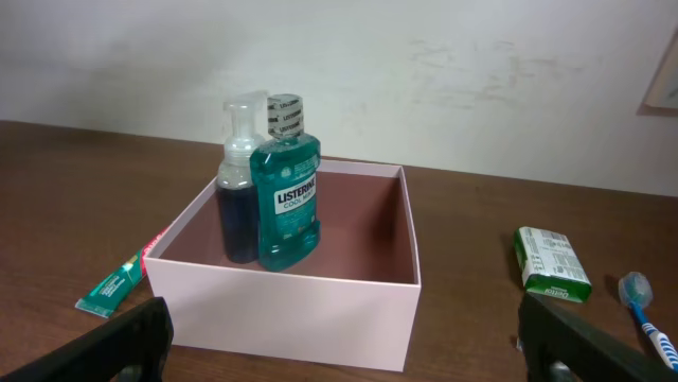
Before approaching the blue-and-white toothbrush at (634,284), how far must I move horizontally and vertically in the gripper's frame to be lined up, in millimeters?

Move the gripper 293 millimeters right and 154 millimeters down.

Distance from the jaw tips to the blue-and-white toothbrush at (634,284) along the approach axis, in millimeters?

Still 197 millimeters.

